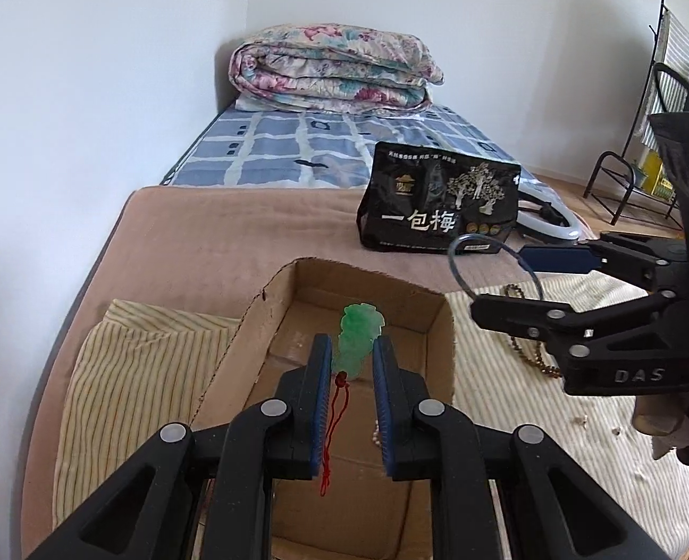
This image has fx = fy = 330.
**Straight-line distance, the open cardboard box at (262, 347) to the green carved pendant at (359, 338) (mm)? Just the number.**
193

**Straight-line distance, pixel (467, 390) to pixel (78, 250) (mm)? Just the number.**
497

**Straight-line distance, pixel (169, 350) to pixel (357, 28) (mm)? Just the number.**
1100

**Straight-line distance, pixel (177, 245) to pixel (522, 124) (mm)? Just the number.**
1925

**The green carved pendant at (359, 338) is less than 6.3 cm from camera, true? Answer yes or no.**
no

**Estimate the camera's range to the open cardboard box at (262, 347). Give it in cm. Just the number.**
29.5

